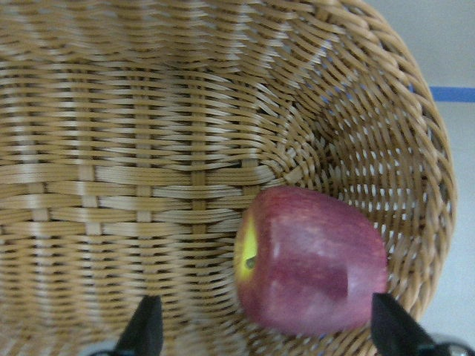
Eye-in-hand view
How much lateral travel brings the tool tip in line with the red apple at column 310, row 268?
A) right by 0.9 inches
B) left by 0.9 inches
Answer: A) right by 0.9 inches
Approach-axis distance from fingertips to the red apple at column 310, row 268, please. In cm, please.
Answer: 0.9 centimetres
